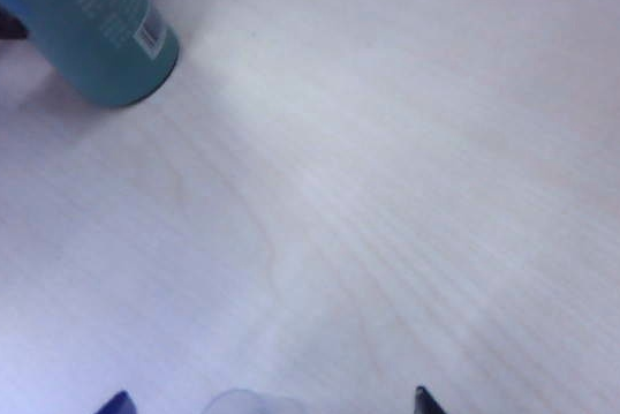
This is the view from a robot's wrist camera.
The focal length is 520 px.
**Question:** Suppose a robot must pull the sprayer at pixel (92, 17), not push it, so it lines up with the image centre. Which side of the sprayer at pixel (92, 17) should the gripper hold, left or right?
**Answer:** right

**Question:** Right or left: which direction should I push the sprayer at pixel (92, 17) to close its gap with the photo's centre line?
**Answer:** right

